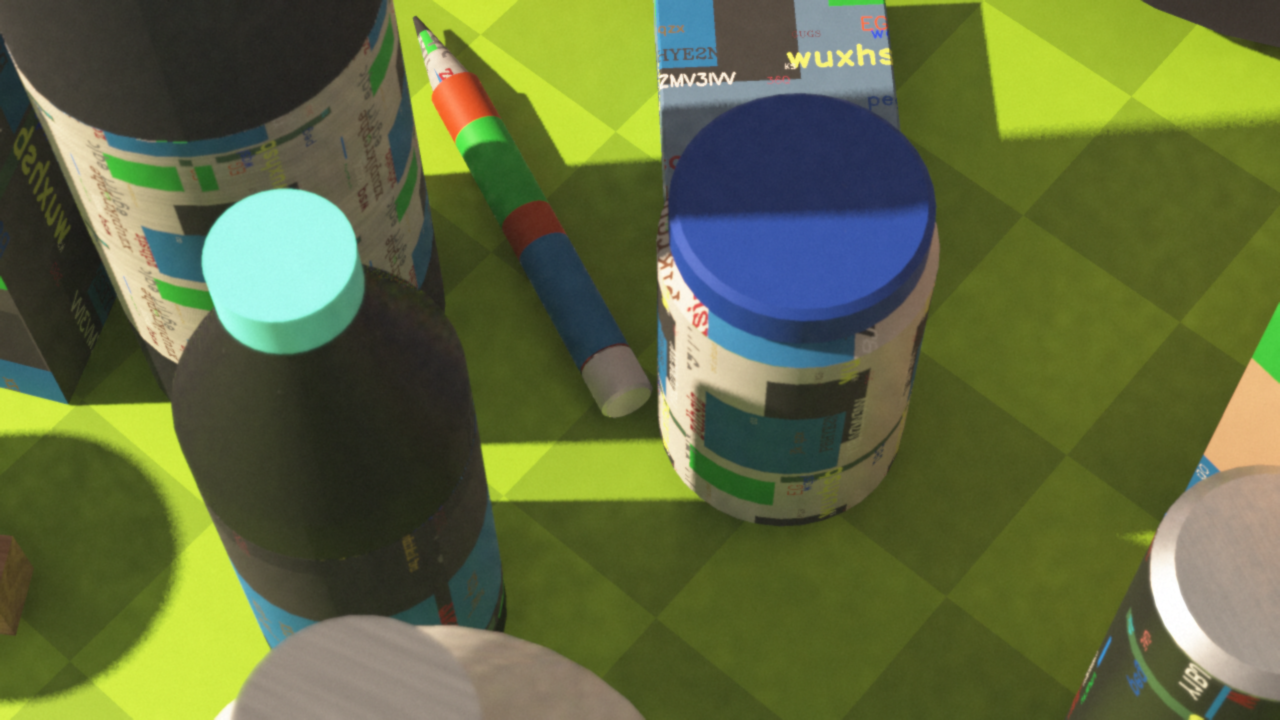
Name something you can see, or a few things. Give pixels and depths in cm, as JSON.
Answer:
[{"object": "bottle", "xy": [334, 430], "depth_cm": 45.4}]

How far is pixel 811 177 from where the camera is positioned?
1.713ft

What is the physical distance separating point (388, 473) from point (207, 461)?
39mm

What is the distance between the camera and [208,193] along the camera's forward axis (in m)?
0.504

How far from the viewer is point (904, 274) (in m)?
0.510

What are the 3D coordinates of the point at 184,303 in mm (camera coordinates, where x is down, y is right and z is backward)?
(-14, -113, -552)

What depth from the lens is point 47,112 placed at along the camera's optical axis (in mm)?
497

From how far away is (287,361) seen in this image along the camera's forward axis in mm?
443

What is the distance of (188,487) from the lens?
61.7 cm

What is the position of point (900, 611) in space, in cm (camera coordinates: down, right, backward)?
(6.8, 7.0, -59.7)

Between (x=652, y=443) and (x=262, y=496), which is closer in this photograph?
(x=262, y=496)

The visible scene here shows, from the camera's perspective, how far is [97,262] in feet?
2.049

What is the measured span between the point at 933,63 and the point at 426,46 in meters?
0.155

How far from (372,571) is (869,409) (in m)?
0.136

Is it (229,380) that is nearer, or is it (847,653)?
(229,380)

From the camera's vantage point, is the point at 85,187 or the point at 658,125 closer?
the point at 85,187

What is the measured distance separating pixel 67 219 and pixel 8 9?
0.142 m

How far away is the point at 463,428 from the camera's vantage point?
481 millimetres
